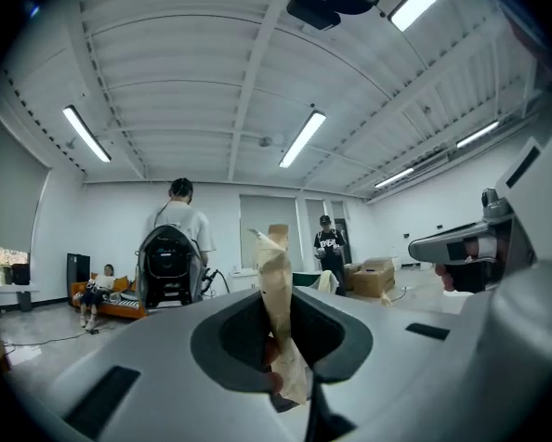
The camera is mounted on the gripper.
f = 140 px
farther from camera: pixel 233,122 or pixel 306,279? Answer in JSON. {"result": "pixel 306,279"}
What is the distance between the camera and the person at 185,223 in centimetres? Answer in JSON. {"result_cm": 77}
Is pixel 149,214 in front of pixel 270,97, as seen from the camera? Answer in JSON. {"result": false}
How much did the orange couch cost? The photo doesn't show what the couch cost, so I can't tell.
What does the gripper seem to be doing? Gripping a crumpled tan item
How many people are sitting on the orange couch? There is one person sitting on the orange couch.
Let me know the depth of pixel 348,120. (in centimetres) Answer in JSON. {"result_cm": 167}
